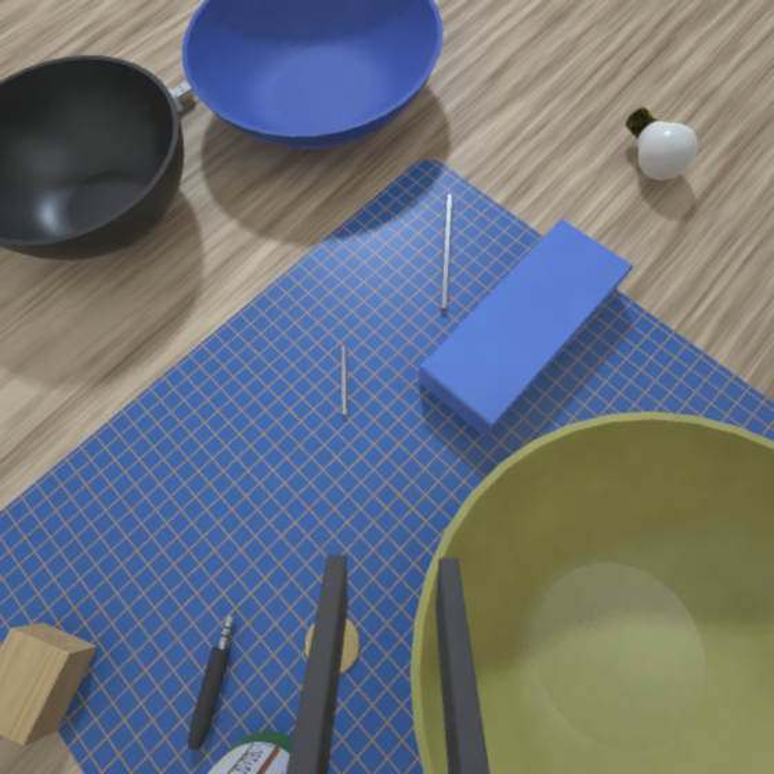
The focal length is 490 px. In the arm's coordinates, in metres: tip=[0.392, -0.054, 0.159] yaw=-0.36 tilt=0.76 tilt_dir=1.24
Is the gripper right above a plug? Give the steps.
Plug: at (210, 688)
Spot straight below the gripper: (401, 570)
Gap right in the image ≈ -0.081 m
Gap up in the image ≈ -0.050 m
Image right, in the arm's axes = (cos(yaw), sin(yaw)) = (cos(-0.36), sin(-0.36)) = (0.936, -0.352)
Image up, in the arm's axes = (-sin(yaw), cos(yaw)) = (0.352, 0.936)
Move = gap right × image right + gap up × image up = -0.081 × (0.936, -0.352) + (-0.050) × (0.352, 0.936) = (-0.093, -0.018) m
Goal = tip + move = (0.392, -0.054) + (-0.093, -0.018) = (0.299, -0.072) m
Length of the move = √((-0.093)² + (-0.018)²) = 0.095 m
Lined up (within 0.02 m)? 0.095 ≥ 0.02, so no
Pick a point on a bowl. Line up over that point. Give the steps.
Bowl: at (615, 603)
Spot straight below the gripper: (401, 570)
Gap right in the image ≈ 0.097 m
Gap up in the image ≈ -0.011 m
Image right, in the arm's axes = (cos(yaw), sin(yaw)) = (cos(-0.36), sin(-0.36)) = (0.936, -0.352)
Image up, in the arm's axes = (-sin(yaw), cos(yaw)) = (0.352, 0.936)
Move = gap right × image right + gap up × image up = 0.097 × (0.936, -0.352) + (-0.011) × (0.352, 0.936) = (0.087, -0.044) m
Goal = tip + move = (0.392, -0.054) + (0.087, -0.044) = (0.479, -0.098) m
Length of the move = √(0.087² + (-0.044)²) = 0.097 m
Lined up before the move (within 0.02 m)? 0.097 ≥ 0.02, so no
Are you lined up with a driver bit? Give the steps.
Driver bit: at (344, 382)
Spot straight below the gripper: (401, 570)
Gap right in the image ≈ -0.031 m
Gap up in the image ≈ 0.094 m
Image right, in the arm's axes = (cos(yaw), sin(yaw)) = (cos(-0.36), sin(-0.36)) = (0.936, -0.352)
Image up, in the arm's axes = (-sin(yaw), cos(yaw)) = (0.352, 0.936)
Move = gap right × image right + gap up × image up = -0.031 × (0.936, -0.352) + 0.094 × (0.352, 0.936) = (0.004, 0.099) m
Goal = tip + move = (0.392, -0.054) + (0.004, 0.099) = (0.396, 0.045) m
Length of the move = √(0.004² + 0.099²) = 0.099 m
Lined up (within 0.02 m)? 0.099 ≥ 0.02, so no
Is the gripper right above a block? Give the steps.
Block: at (523, 326)
Spot straight below the gripper: (401, 570)
Gap right in the image ≈ 0.060 m
Gap up in the image ≈ 0.117 m
Image right, in the arm's axes = (cos(yaw), sin(yaw)) = (cos(-0.36), sin(-0.36)) = (0.936, -0.352)
Image up, in the arm's axes = (-sin(yaw), cos(yaw)) = (0.352, 0.936)
Move = gap right × image right + gap up × image up = 0.060 × (0.936, -0.352) + 0.117 × (0.352, 0.936) = (0.097, 0.088) m
Goal = tip + move = (0.392, -0.054) + (0.097, 0.088) = (0.489, 0.034) m
Length of the move = √(0.097² + 0.088²) = 0.131 m
Lined up (within 0.02 m)? 0.131 ≥ 0.02, so no
